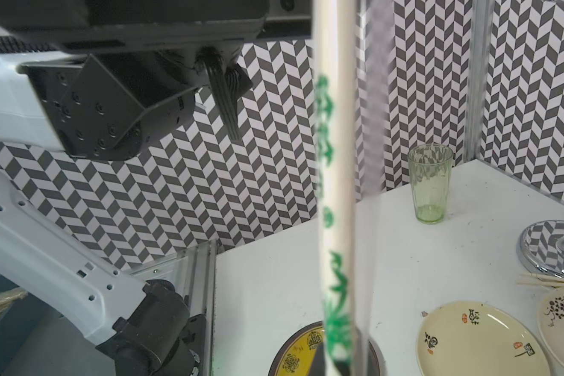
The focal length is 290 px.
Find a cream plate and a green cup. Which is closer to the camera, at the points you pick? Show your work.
Cream plate: at (481, 358), depth ≈ 37.7 cm
Green cup: at (430, 183), depth ≈ 54.2 cm
Depths: 37.7 < 54.2
Closer to the camera: cream plate
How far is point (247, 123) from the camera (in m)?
0.579
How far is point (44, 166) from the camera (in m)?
0.510
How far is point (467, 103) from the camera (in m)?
0.717
